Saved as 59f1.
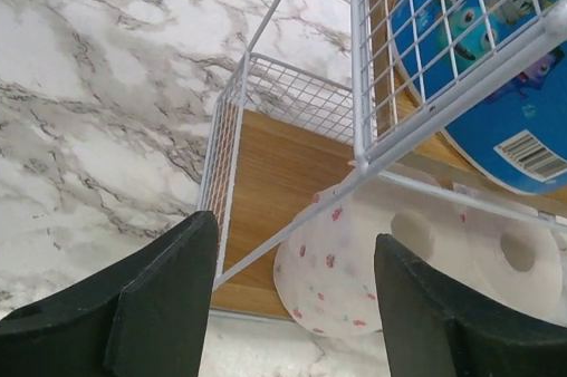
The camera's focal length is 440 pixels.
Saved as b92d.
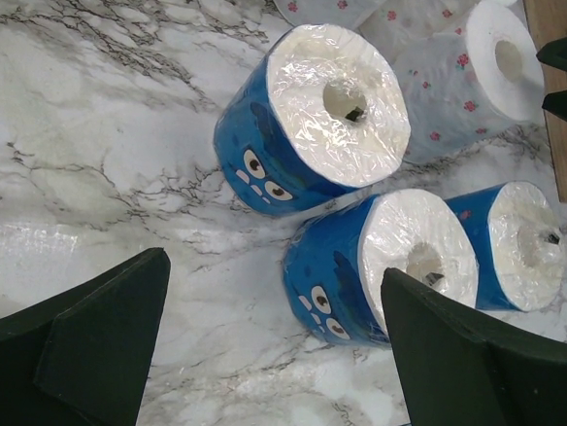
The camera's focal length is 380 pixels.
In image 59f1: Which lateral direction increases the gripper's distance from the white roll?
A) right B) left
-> B) left
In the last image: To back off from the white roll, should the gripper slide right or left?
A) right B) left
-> B) left
